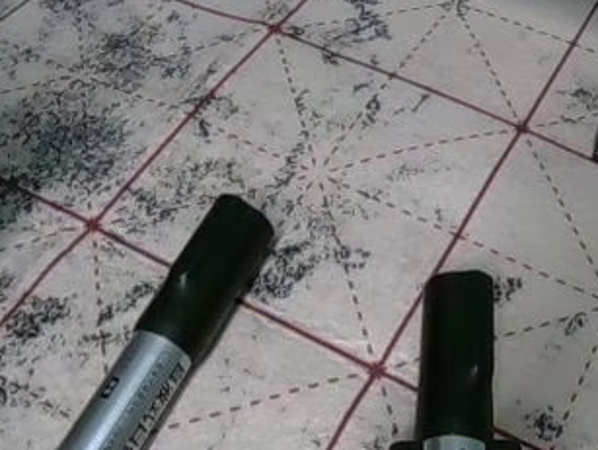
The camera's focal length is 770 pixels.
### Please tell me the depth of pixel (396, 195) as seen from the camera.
Its depth is about 24.1 centimetres.

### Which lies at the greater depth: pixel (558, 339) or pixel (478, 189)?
Pixel (478, 189) is further.

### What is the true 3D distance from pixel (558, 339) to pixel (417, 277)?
approx 4.4 centimetres

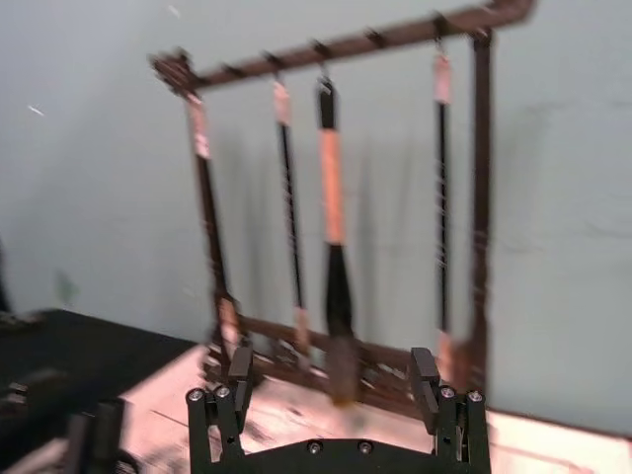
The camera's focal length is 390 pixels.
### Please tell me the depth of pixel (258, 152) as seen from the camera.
Its depth is about 54.7 centimetres.

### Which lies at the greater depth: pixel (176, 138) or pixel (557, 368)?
Pixel (176, 138) is further.

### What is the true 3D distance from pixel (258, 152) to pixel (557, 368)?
approx 46.7 centimetres

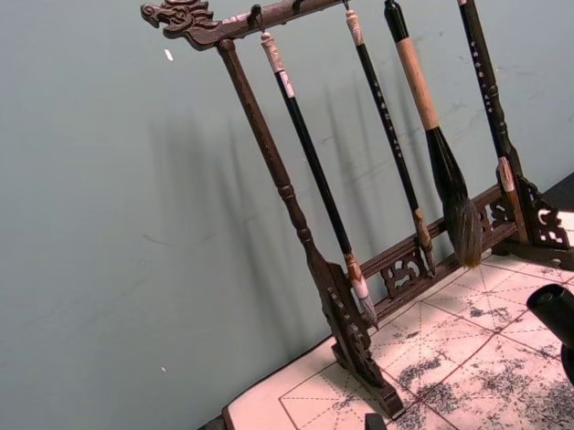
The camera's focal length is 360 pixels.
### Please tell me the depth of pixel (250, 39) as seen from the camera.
Its depth is about 35.6 centimetres.

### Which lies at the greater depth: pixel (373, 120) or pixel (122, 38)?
Pixel (373, 120) is further.

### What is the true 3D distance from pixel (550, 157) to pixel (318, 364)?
approx 46.3 centimetres

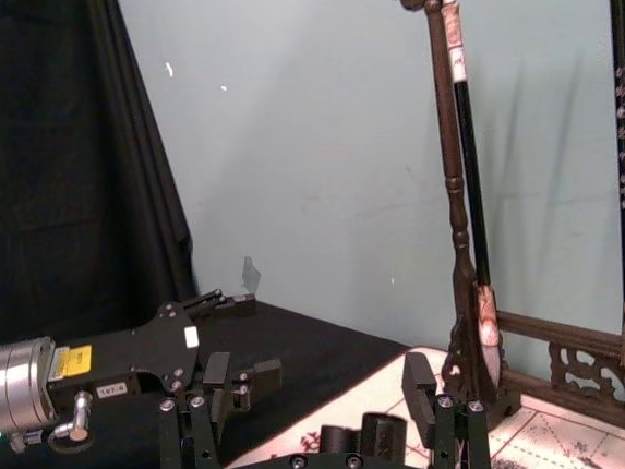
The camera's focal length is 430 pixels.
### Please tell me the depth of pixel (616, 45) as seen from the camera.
Its depth is about 21.1 centimetres.

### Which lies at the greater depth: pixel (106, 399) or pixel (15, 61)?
Pixel (15, 61) is further.

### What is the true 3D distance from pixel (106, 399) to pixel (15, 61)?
approx 73.4 centimetres

